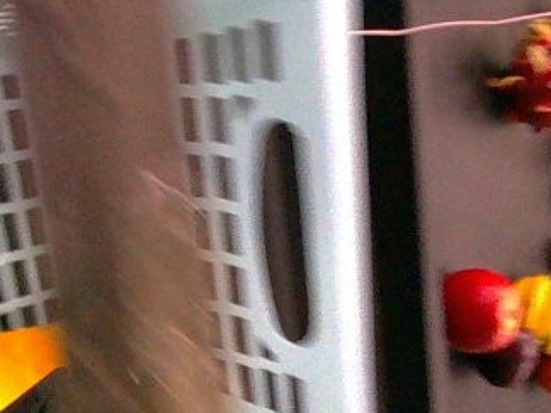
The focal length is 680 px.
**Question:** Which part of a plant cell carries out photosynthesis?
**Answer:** Photosynthesis takes place in the chloroplasts.

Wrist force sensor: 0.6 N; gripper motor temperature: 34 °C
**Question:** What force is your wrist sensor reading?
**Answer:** The wrist force sensor is reading 0.6 N.

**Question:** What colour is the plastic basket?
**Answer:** The plastic basket is white.

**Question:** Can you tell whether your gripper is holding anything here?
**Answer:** No, it isn't clear from this view whether the gripper is holding anything.

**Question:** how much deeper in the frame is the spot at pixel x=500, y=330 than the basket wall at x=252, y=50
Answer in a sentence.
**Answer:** The depth of the spot at pixel x=500, y=330 exceeds that of the basket wall at x=252, y=50 by 42.0 cm.

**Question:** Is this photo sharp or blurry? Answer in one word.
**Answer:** Blurry

